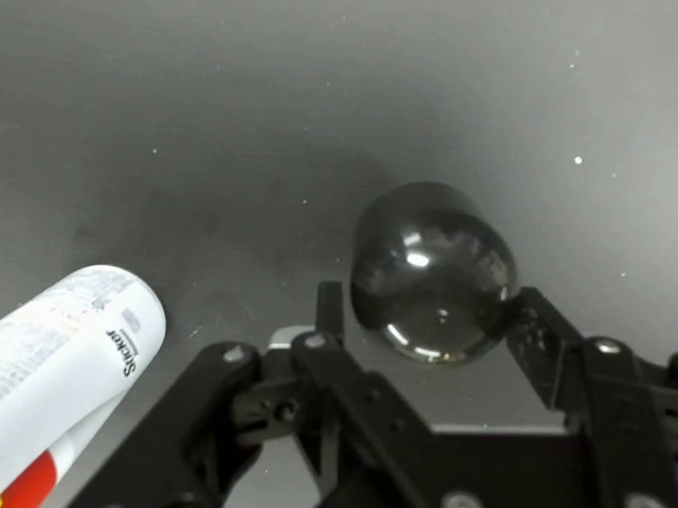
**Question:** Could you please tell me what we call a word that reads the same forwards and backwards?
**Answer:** A palindrome

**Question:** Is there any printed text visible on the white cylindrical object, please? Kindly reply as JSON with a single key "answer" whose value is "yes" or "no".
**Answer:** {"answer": "yes"}

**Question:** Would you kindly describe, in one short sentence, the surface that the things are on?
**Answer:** They are on a plain dark grey surface with a few small light specks.

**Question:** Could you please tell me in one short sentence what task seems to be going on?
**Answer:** A gripper seems to be grasping or about to grasp a shiny, dark, rounded object.

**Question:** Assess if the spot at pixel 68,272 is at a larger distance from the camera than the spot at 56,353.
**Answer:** yes

